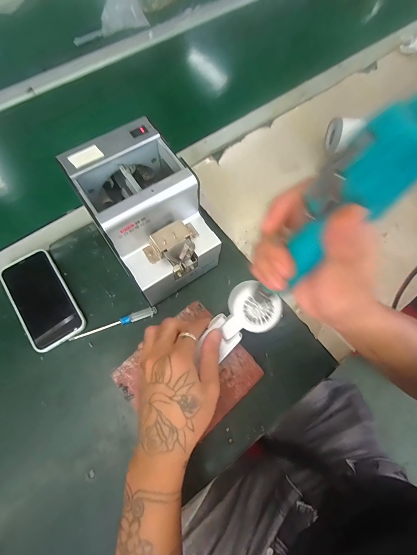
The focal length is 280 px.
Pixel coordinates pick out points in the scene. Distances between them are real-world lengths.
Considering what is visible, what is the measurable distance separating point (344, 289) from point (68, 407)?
0.365 m

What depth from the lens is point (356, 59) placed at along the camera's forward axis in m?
0.624

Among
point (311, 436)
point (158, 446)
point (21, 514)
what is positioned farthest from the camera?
point (311, 436)

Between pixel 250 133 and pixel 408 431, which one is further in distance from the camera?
pixel 408 431

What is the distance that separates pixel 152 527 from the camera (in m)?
0.239

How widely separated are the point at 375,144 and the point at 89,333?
393 mm

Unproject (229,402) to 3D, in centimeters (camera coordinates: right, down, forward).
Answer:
(2.6, 15.1, 34.3)

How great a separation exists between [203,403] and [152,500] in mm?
89

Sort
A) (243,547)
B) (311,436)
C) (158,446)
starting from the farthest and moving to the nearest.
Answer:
(311,436) > (243,547) > (158,446)

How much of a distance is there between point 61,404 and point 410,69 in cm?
94.0

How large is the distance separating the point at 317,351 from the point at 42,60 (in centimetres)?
83.3

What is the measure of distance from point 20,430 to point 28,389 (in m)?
0.049

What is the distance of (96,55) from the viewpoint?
64.6 centimetres

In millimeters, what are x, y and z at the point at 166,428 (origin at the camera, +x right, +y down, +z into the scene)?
(-39, 141, 265)

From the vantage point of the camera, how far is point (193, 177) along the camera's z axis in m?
0.333

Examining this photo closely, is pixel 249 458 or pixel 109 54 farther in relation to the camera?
pixel 109 54

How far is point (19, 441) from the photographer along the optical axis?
356mm

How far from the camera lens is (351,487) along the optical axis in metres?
0.426

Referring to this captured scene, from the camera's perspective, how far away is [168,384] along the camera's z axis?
275mm

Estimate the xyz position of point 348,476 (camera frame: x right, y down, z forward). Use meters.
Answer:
(0.214, 0.304, 0.434)

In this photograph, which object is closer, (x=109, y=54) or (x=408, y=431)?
(x=109, y=54)

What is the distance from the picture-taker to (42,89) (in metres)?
0.593

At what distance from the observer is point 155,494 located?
24.9cm
